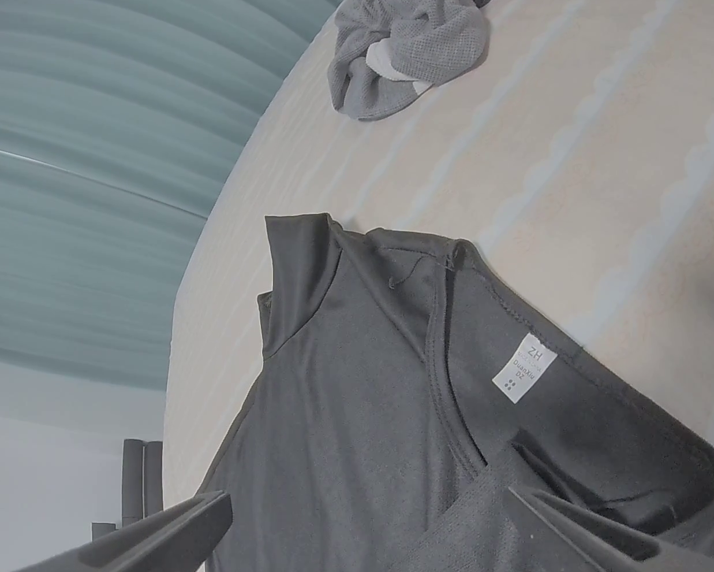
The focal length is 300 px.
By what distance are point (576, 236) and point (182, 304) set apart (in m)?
1.324

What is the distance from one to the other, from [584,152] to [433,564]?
10.02 inches

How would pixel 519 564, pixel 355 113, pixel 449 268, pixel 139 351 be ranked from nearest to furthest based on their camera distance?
pixel 519 564 < pixel 449 268 < pixel 355 113 < pixel 139 351

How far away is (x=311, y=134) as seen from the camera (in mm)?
489

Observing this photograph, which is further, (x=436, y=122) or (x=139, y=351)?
(x=139, y=351)

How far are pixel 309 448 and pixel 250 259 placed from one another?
0.377 m

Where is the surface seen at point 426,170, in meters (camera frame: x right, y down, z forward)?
(0.057, -0.096, 0.242)

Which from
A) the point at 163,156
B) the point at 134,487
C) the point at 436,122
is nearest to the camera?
the point at 436,122

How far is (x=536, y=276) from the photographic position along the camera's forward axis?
0.148 m

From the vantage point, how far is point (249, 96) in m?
1.238

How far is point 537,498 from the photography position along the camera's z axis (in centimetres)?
6.4

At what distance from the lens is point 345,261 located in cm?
26.7

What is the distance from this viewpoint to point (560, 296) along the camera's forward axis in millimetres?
135

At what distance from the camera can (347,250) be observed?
0.804ft

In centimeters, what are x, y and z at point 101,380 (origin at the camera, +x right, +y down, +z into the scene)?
(-211.0, 67.0, 189.4)

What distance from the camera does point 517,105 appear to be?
192 mm

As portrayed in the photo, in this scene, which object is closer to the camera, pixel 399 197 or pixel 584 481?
pixel 584 481

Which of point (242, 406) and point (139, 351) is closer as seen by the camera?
point (242, 406)

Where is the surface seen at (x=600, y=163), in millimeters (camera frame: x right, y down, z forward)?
(134, -75, 137)

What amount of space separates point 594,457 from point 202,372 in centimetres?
67.1

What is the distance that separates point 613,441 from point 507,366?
2.46 inches

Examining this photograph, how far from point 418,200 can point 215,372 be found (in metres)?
0.467

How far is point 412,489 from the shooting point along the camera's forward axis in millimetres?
150
